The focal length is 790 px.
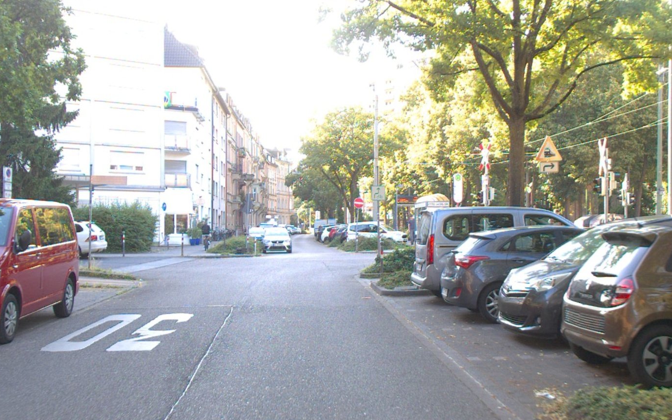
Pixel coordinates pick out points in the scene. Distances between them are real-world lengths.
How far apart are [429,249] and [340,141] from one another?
51148mm

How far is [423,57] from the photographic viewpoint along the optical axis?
21.3 metres

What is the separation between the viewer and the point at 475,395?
755cm

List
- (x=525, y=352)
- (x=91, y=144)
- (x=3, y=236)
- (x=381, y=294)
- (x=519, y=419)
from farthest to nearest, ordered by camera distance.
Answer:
(x=91, y=144) > (x=381, y=294) > (x=3, y=236) > (x=525, y=352) > (x=519, y=419)

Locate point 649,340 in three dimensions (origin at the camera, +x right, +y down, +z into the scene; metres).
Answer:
(2.98, 1.18, 7.55)

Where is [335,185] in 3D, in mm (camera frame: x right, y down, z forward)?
(-48, -2300, 78269)

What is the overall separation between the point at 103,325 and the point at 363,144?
55.4 meters

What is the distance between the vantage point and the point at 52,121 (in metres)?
38.7

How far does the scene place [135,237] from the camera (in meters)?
41.1

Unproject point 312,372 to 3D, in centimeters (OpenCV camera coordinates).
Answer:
(-26, 167, 840)

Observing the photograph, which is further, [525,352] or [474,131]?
[474,131]

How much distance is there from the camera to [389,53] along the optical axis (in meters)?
19.4

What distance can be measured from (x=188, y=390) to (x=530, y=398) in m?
3.22

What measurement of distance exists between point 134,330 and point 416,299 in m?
6.33

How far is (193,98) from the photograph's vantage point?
226 feet

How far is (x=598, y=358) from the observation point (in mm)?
9014

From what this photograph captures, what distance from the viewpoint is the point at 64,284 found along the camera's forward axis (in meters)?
13.2

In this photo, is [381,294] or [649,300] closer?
[649,300]

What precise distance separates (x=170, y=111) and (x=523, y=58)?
46949 mm

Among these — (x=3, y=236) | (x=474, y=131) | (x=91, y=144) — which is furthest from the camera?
(x=474, y=131)

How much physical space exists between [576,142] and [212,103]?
4070 centimetres

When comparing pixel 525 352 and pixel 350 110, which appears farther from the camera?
pixel 350 110

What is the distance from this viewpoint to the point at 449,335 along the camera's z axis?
11.3 meters
